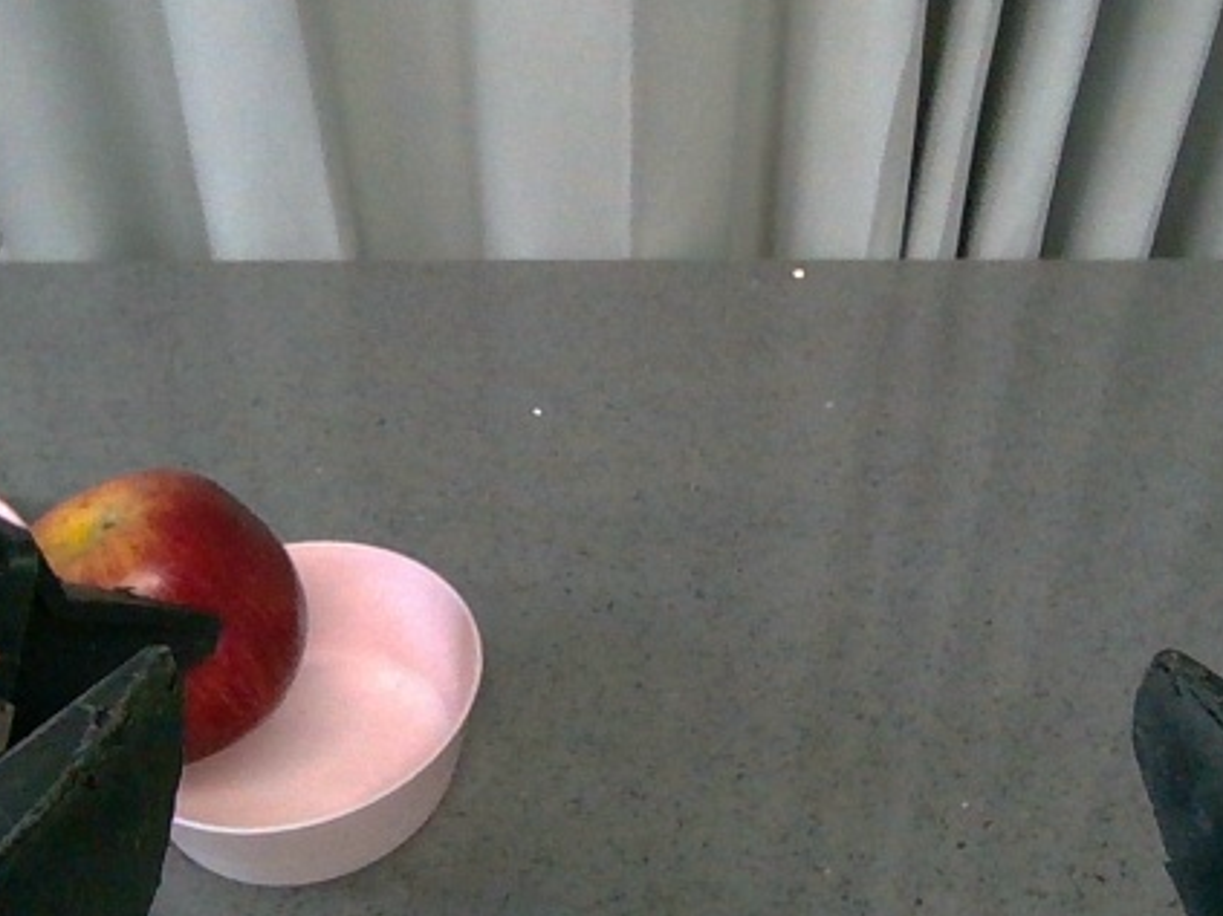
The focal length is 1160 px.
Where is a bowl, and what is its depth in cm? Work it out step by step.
Position in the image: (342, 772)
Endpoints: (267, 884), (418, 562)
Size in pixels = √((418 - 267)² + (884 - 562)²) = 356 px
Real size ≈ 11.5 cm
Depth = focal length · real size / size in pixels = 1160 · 11.5 / 356 = 37.5 cm
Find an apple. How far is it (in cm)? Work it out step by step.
Position in the image: (163, 533)
Endpoints: (115, 481), (273, 709)
Size in pixels = √((273 - 115)² + (709 - 481)²) = 277 px
Real size ≈ 8.3 cm
Depth = focal length · real size / size in pixels = 1160 · 8.3 / 277 = 34.8 cm
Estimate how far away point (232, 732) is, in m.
0.35
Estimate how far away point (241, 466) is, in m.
0.53
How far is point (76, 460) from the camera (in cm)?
53.1
